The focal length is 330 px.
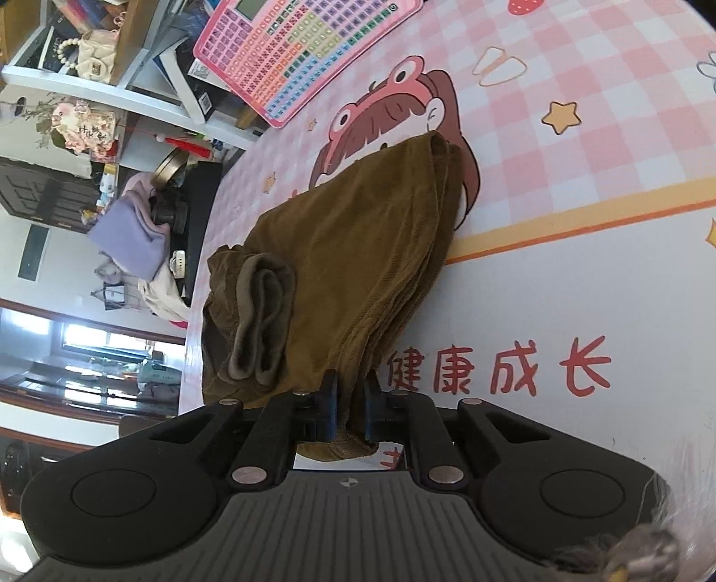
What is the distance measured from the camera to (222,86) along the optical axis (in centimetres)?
46.2

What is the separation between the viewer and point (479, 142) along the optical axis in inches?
7.37

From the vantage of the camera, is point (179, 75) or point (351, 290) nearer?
point (351, 290)

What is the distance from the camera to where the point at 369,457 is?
20.4 cm

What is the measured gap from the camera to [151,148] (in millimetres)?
824

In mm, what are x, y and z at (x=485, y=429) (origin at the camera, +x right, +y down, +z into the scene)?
(33, 31, 72)

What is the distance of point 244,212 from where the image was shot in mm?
520

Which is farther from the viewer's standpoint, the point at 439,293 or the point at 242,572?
the point at 439,293

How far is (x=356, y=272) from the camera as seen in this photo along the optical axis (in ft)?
0.77

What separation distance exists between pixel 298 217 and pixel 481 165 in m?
0.17

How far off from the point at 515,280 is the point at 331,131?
0.28 metres

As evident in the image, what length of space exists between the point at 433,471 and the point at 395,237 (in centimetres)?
16.2

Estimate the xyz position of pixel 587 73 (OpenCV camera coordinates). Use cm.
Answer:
(14.3, -13.5, 12.6)

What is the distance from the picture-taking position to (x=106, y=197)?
3.143 feet

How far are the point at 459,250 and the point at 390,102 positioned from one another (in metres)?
0.18

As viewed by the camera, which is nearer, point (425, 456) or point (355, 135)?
point (425, 456)

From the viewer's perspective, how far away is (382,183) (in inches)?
8.58

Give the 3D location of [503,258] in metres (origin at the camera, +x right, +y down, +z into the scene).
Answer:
(0.083, -0.022, 0.165)

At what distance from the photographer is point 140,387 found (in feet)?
9.71

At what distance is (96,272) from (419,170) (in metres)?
2.80

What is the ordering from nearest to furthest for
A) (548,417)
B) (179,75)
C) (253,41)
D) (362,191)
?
(548,417)
(362,191)
(253,41)
(179,75)

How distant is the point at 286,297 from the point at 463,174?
18.5 centimetres

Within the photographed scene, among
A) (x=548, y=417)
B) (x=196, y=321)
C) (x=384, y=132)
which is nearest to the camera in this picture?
(x=548, y=417)
